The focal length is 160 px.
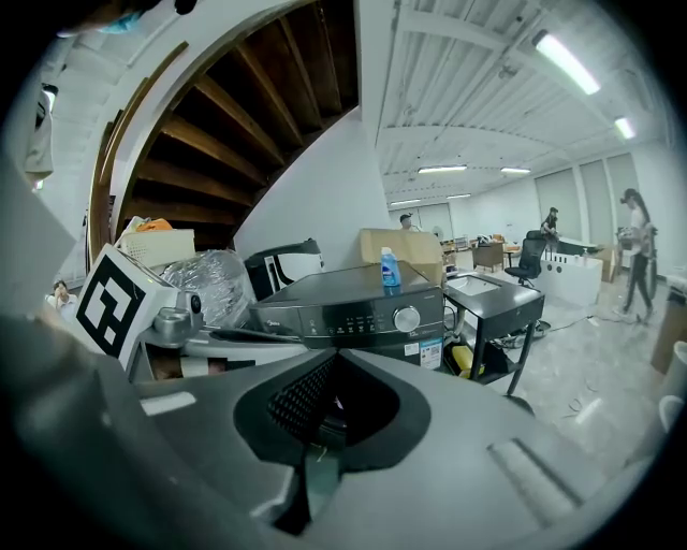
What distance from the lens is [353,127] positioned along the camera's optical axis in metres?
1.366

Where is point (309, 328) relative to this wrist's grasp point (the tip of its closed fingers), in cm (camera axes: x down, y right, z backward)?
(10.2, -7.9, -30.7)

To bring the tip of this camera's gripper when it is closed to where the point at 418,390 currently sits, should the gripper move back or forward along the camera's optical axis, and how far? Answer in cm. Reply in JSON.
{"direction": "back", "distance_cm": 5.1}

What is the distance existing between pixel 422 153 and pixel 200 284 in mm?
3733

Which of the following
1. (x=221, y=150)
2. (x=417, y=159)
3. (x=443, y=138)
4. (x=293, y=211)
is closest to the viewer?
(x=221, y=150)

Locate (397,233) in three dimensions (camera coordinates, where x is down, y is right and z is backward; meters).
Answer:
(-0.235, 0.363, -1.016)

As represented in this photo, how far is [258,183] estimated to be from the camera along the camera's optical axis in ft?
4.330

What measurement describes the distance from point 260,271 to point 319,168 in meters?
1.128

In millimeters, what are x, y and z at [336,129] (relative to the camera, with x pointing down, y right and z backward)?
(-1436, -55, -1362)

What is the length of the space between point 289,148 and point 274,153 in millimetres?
283

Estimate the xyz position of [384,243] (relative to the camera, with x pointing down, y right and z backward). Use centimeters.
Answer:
(-16.4, 26.7, -98.6)

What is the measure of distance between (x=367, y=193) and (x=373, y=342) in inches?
57.80

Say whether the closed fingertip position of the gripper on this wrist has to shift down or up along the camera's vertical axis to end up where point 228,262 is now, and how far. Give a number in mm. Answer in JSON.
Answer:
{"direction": "up", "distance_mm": 82}

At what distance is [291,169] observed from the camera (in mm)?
1441

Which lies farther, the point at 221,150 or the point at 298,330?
the point at 221,150

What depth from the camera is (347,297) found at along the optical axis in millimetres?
417

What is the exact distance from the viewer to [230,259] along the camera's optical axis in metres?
0.624

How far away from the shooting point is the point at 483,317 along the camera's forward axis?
584 millimetres

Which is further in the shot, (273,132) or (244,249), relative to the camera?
(244,249)

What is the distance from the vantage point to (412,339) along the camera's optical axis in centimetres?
36.7

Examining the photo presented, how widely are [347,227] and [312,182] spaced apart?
1.847ft

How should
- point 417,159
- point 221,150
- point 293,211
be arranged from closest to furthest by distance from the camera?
point 221,150
point 293,211
point 417,159

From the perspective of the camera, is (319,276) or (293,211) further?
(293,211)

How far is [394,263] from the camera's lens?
16.88 inches

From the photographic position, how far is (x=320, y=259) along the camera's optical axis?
133.1 cm

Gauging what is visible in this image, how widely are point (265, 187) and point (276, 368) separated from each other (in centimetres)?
180.7

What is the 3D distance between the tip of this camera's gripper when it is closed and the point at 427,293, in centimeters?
32.2
